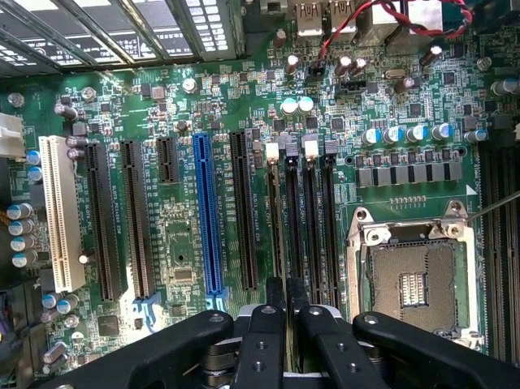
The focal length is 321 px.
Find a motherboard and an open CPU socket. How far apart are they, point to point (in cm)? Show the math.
Motherboard: pixel (188, 235), depth ≈ 19.0 cm
Open CPU socket: pixel (414, 280), depth ≈ 19.0 cm
Gap in the image plane ≈ 13.8 cm
Depth gap = 19.0 - 19.0 = 0.0 cm
Distance = √(gap in the image plane² + depth gap²) = √(13.8² + 0.0²) = 13.8 cm
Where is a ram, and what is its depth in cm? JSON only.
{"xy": [280, 235], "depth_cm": 18.5}
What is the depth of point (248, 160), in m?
0.19
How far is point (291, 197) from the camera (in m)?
0.18
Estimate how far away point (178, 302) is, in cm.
19.2
